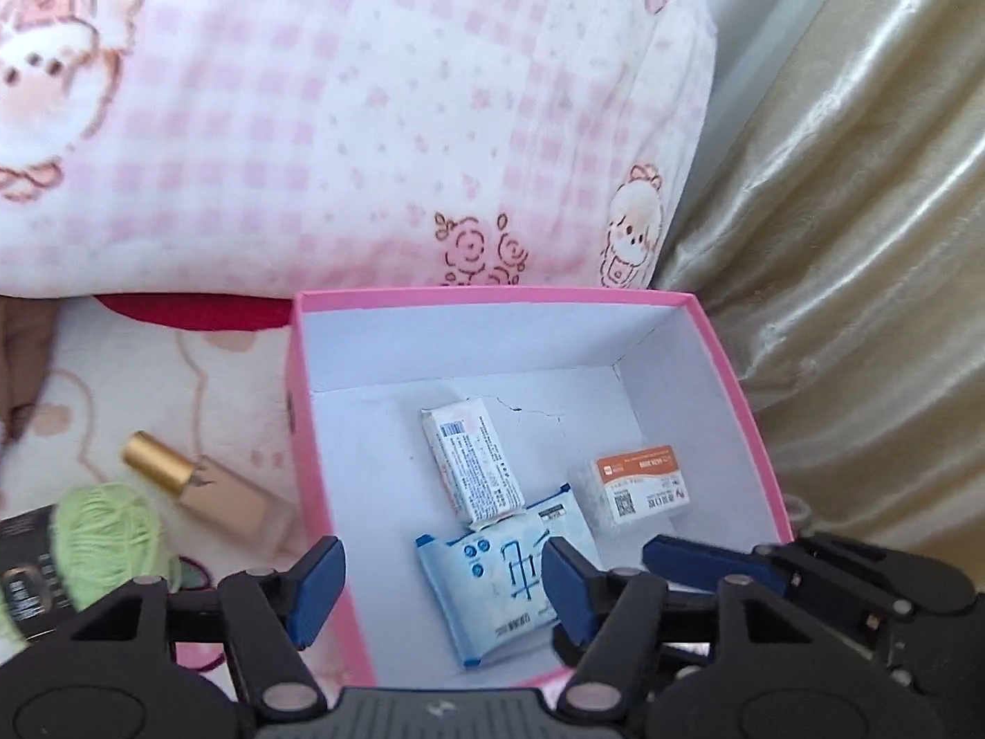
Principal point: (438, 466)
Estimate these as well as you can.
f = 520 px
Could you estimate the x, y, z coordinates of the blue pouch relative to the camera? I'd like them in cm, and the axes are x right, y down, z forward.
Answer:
(3.4, 9.6, 29.5)
